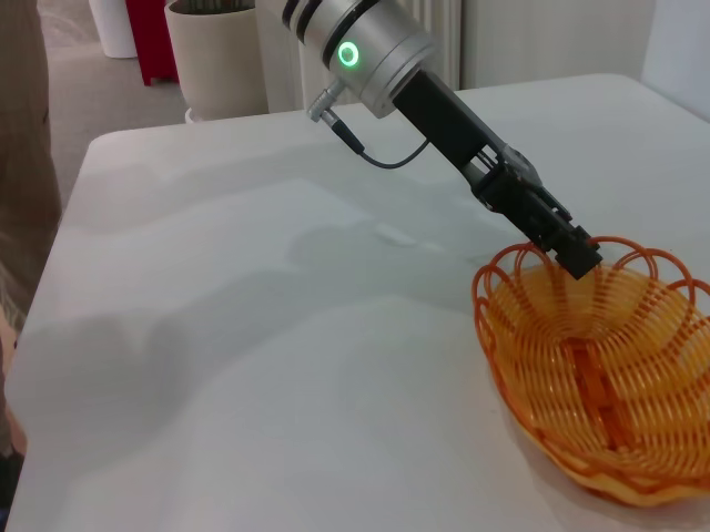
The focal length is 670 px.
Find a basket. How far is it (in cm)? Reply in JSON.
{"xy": [600, 357], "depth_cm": 37.1}
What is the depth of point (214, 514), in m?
0.303
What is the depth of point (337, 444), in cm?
33.3
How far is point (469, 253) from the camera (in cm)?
46.9
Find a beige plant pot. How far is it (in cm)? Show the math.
Location: (215, 47)
Edge pixels: (177, 63), (259, 51)
Apparent size = √((259 − 177)² + (63 − 51)²) = 83 px
Physical size ≈ 22.0 cm
Distance = focal length × physical size / apparent size = 670 × 22.0 / 83 = 177.6 cm
